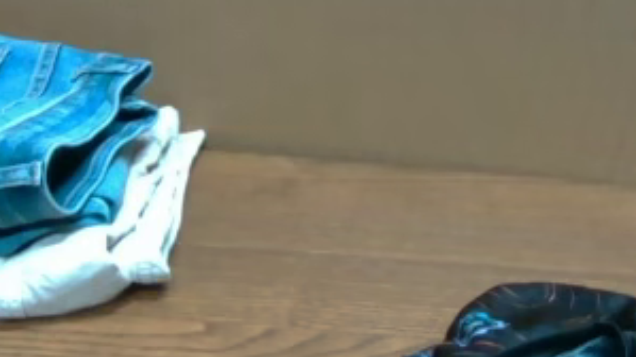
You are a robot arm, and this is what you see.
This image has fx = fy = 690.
Checking: how far is point x=139, y=260 from my camera right now, in cm? Use a full sentence.
Answer:
The z-distance from the camera to point x=139, y=260 is 40.1 cm.
In this picture, how far from the camera is point x=343, y=338, in cm? Use a full sentence.
Answer:
The range from the camera to point x=343, y=338 is 39.1 cm.
What's the range from the camera to point x=488, y=54, in cm? Use a full sentence.
Answer:
The camera is separated from point x=488, y=54 by 57.7 cm.
